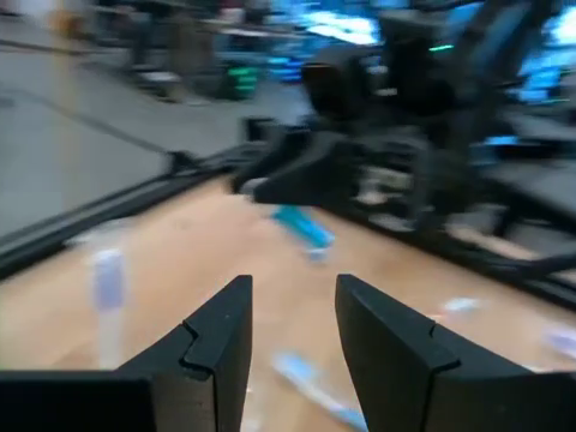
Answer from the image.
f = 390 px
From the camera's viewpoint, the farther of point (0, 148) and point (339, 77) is point (0, 148).
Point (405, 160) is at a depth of 26.8 centimetres.
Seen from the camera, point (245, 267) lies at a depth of 47.4 centimetres.
